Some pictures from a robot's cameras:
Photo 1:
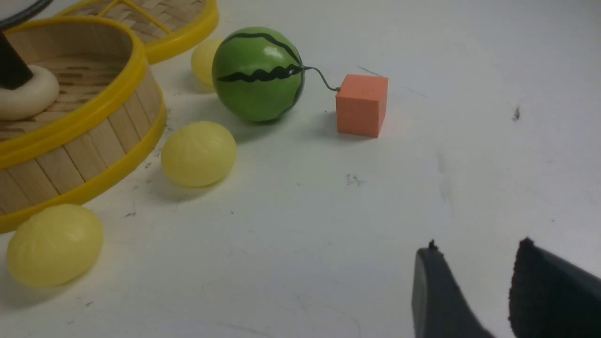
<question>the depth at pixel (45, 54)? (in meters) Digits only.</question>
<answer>0.444</answer>
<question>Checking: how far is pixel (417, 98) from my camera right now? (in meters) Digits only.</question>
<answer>0.393</answer>
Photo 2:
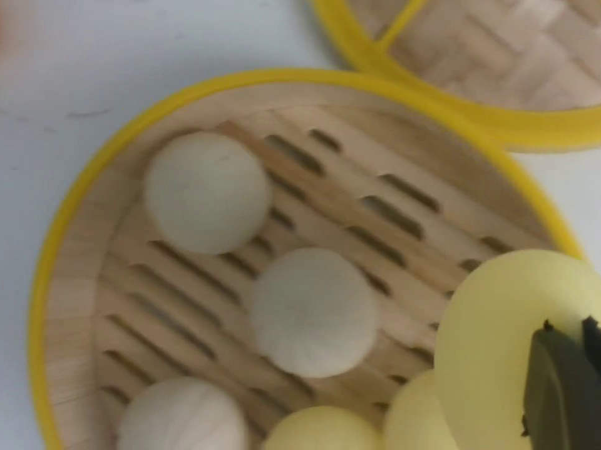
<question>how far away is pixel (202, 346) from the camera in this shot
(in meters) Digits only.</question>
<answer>0.262</answer>
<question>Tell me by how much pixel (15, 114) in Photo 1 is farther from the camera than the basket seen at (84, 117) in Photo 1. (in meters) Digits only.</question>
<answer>0.062</answer>
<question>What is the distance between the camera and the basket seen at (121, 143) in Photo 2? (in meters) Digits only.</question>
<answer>0.240</answer>
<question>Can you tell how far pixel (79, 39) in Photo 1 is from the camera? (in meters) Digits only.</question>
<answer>0.435</answer>
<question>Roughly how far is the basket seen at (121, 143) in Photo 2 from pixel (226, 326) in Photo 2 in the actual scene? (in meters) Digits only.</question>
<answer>0.090</answer>
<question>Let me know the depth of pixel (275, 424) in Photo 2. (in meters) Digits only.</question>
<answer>0.247</answer>
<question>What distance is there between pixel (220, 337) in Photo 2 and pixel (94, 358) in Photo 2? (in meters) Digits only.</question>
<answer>0.061</answer>
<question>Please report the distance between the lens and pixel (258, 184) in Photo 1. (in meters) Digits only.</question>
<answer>0.331</answer>
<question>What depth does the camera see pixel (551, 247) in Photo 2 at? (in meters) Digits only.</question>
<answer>0.200</answer>
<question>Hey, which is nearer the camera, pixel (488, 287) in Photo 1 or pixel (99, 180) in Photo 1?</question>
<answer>pixel (488, 287) in Photo 1</answer>
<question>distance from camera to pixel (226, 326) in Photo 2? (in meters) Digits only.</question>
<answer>0.256</answer>
